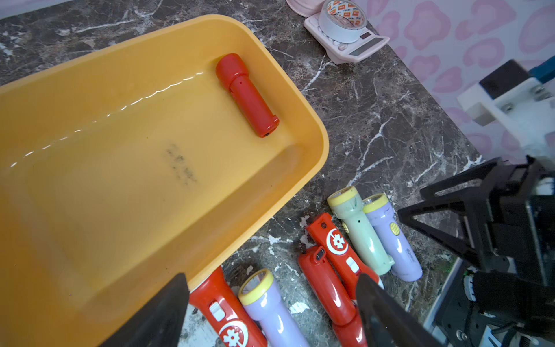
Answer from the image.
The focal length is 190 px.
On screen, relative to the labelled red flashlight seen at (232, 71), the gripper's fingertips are lower.
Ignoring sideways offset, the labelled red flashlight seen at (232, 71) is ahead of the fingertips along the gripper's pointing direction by 0.258 m.
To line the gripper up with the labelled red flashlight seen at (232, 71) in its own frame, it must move 0.082 m up.
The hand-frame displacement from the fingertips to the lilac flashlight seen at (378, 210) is 0.154 m right, 0.085 m down and 0.165 m forward.
